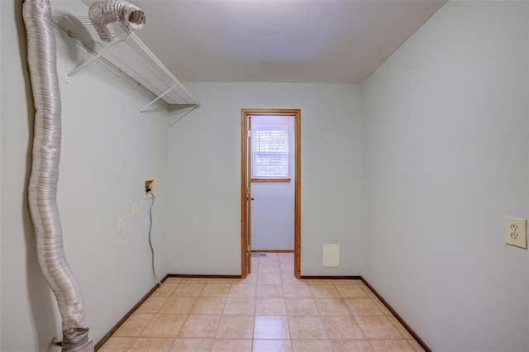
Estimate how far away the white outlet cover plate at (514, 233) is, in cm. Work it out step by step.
Endpoints: (516, 217), (516, 247)
Actual size ≈ 13.6 cm
Apparent size = 247 - 217 = 30 px
Focal length ≈ 220 px
Distance from the camera = focal length * actual size / apparent size = 220 * 13.6 / 30 = 99.7 cm
